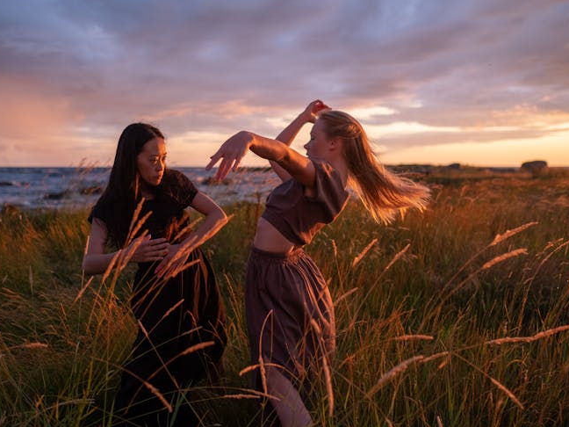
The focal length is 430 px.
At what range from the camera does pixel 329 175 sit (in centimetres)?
182

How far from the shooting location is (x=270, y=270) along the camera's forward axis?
2010 millimetres

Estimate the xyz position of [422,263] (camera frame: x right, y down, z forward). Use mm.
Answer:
(1350, 484, 4233)

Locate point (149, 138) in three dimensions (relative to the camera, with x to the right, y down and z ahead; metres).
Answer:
(-0.78, -0.44, 2.48)

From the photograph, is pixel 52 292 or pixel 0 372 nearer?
pixel 0 372

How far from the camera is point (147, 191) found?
2.56m

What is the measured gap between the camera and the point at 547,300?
3.80 m

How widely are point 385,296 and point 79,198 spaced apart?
6719mm

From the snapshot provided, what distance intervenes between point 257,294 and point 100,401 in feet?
3.63

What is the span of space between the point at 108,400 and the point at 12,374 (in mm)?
533

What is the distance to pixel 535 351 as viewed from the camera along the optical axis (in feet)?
9.41

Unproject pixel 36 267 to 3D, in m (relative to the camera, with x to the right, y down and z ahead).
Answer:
(-2.56, 0.56, 4.38)

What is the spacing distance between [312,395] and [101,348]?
1.21m

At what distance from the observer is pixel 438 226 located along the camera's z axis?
5.55 m

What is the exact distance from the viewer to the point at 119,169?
8.08 ft

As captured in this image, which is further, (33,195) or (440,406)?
(33,195)

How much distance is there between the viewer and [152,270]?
2.46 metres

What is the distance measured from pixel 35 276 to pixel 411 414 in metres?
3.81

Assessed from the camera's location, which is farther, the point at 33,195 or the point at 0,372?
the point at 33,195

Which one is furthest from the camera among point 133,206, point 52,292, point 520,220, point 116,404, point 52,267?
point 520,220

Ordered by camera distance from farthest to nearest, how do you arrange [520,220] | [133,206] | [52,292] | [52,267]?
[520,220] > [52,267] > [52,292] > [133,206]

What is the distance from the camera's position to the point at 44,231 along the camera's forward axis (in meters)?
6.30

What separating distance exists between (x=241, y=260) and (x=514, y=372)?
8.63ft
